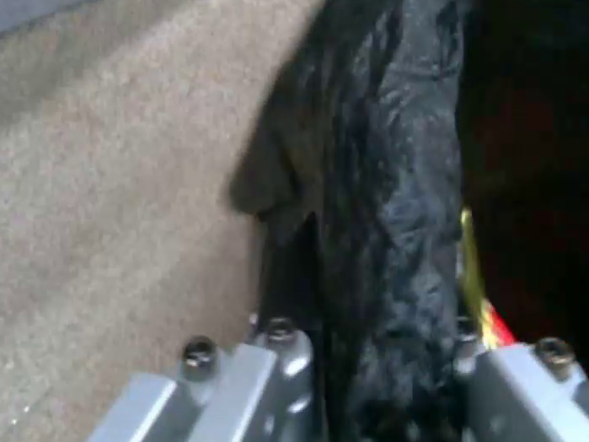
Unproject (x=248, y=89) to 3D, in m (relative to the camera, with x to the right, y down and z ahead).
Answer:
(-0.043, -0.091, 0.390)

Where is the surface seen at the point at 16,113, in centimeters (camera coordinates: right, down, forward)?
(-21.8, -6.3, 33.3)

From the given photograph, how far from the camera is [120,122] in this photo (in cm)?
35.1

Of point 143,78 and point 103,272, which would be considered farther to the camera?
point 143,78

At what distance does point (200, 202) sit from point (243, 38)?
134 millimetres

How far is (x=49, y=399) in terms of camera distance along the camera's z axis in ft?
0.95

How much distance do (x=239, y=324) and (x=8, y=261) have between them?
0.557 feet

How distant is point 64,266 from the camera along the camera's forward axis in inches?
12.32

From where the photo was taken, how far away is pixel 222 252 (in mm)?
345

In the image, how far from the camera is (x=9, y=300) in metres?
0.30

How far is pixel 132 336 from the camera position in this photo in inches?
12.30

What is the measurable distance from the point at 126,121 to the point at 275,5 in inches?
6.75

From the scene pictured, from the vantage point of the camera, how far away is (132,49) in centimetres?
37.1

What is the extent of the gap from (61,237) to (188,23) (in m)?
0.18

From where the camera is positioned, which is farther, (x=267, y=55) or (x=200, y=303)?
(x=267, y=55)

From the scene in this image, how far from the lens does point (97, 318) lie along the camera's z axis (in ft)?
1.02

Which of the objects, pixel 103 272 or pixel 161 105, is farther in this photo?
pixel 161 105

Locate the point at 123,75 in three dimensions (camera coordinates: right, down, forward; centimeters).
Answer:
(-14.6, -9.3, 36.3)

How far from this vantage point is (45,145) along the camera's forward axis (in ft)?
1.09

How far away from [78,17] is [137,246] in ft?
0.54

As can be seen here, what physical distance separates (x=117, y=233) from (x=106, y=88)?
9.7 cm
